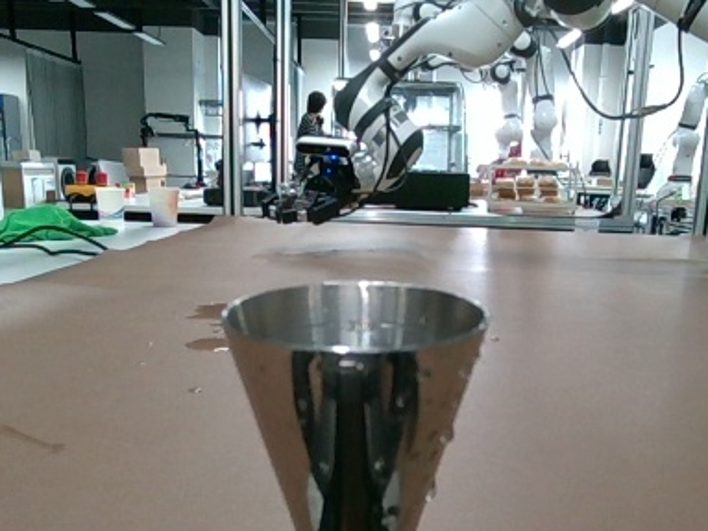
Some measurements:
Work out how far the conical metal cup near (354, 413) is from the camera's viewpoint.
Close to 10.7 cm.
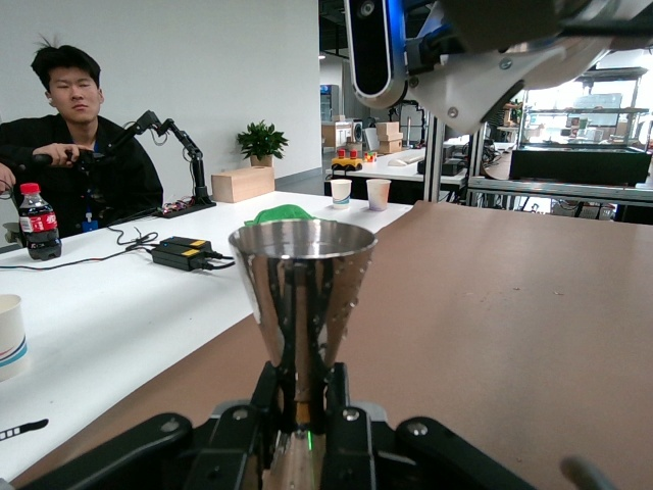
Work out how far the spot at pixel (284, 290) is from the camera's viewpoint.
Close to 11.2 cm.
